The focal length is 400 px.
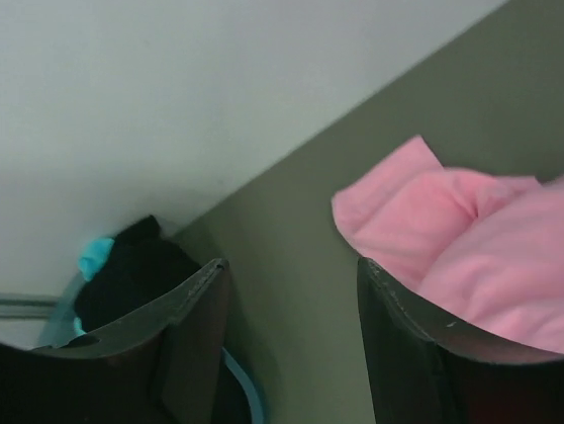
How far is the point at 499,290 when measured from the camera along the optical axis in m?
0.33

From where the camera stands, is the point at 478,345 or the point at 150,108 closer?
the point at 478,345

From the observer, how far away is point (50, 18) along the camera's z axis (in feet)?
0.93

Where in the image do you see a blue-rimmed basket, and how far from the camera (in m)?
[249,399], 0.403 m

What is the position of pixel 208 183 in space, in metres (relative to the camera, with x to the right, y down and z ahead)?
(-0.098, -0.038, 0.533)

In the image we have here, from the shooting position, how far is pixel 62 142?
38.0 centimetres

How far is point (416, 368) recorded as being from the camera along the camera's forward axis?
7.4cm

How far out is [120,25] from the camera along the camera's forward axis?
31.0cm

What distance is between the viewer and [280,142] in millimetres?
517

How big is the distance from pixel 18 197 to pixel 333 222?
0.35 metres

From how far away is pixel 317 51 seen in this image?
41.1 cm

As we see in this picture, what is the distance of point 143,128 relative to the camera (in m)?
0.41

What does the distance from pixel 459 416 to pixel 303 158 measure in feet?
1.59

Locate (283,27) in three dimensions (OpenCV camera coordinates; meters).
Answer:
(0.001, -0.172, 0.371)

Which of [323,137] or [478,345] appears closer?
[478,345]

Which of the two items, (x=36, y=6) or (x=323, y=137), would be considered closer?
(x=36, y=6)

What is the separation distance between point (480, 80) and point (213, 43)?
0.30 m

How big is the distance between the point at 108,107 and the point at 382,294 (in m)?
0.35
